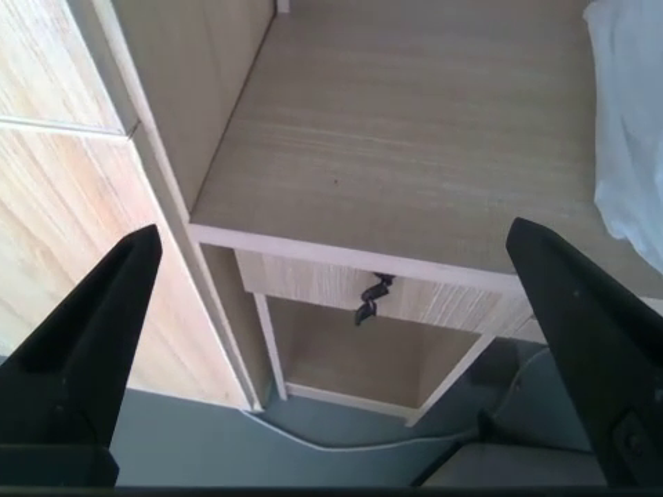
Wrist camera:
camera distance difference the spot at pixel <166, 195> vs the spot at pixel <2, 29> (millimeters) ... 114
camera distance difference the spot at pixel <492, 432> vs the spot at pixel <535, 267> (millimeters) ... 783
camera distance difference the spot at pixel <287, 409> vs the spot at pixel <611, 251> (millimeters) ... 542
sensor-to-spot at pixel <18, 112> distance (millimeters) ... 252
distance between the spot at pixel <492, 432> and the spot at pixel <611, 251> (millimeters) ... 656
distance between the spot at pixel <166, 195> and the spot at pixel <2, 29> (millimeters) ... 139
